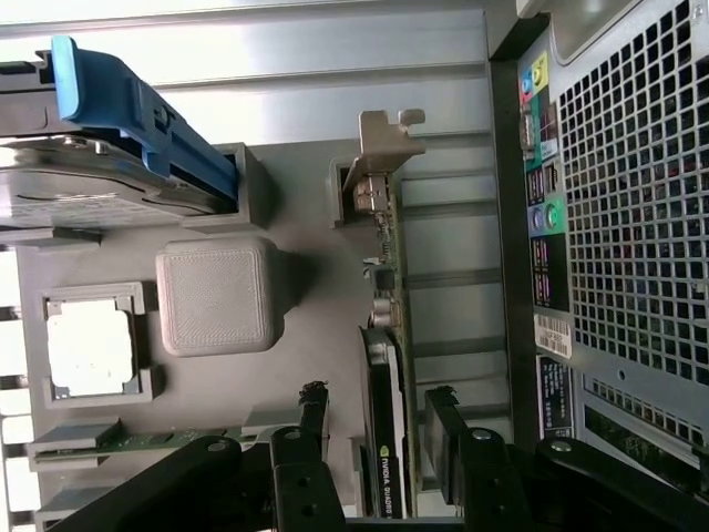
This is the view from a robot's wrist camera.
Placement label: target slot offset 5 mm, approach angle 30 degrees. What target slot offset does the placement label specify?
The placement label specifies a target slot offset of 5 mm.
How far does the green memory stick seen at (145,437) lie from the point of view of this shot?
approx. 0.236 m
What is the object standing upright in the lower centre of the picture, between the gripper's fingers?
An NVIDIA graphics card
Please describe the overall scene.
A black gripper reaches in from the bottom of the view, with its fingers on either side of an upright graphics card. To the left, several computer components and a rounded grey object rest on a grey surface with holders. On the right stands a metal computer case with a perforated panel and coloured ports, and metal rails are visible in the background.
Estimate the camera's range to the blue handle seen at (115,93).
approx. 0.093 m
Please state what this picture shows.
The picture shows a black robotic gripper positioned around an upright graphics card, with other computer parts resting in grey holders and a computer case on the right.
